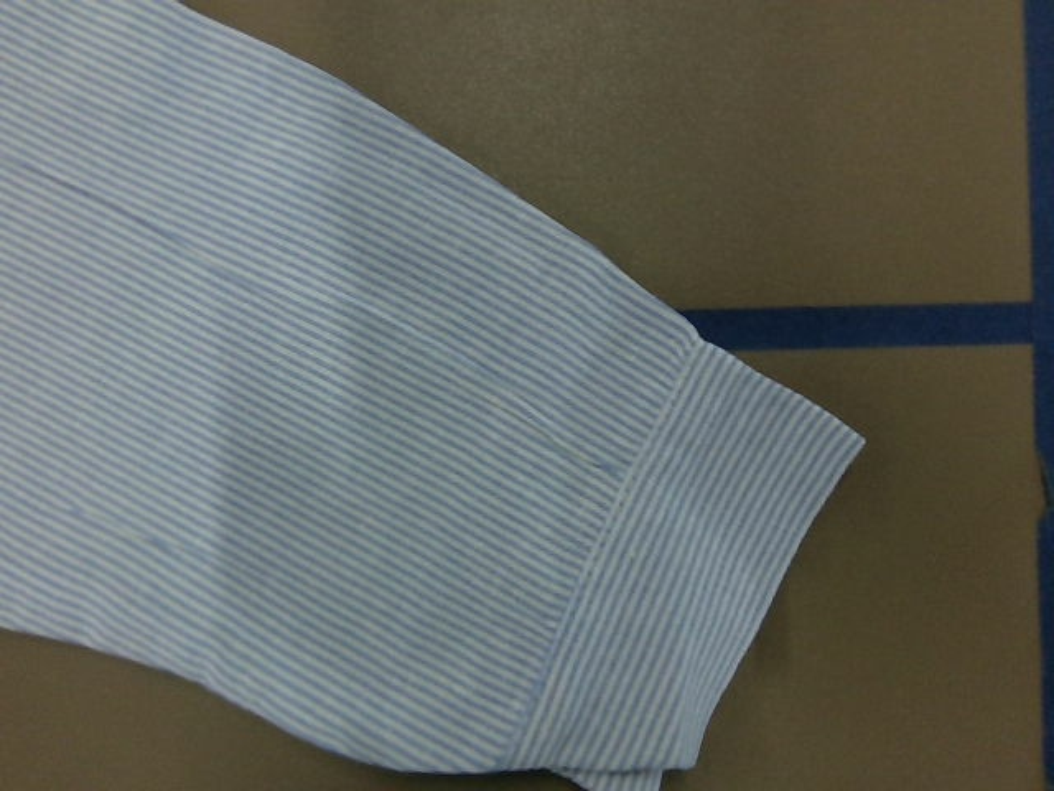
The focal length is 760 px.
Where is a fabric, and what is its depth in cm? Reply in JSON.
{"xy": [364, 460], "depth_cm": 18.0}
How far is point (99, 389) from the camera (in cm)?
18.0
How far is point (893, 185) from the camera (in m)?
0.181
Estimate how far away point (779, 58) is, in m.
0.182
